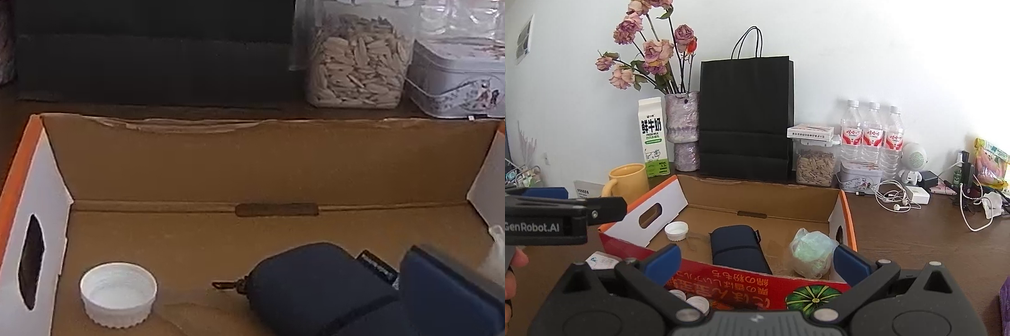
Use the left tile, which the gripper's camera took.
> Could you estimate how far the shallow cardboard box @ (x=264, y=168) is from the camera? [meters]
About 0.446 meters.
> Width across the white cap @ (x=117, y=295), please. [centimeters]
About 4.1 centimeters.
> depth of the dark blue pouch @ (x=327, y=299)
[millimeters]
About 323 millimeters.
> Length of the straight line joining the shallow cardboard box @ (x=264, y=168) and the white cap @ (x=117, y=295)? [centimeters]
About 14.6 centimeters.
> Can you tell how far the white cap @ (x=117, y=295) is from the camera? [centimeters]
About 34.5 centimeters.
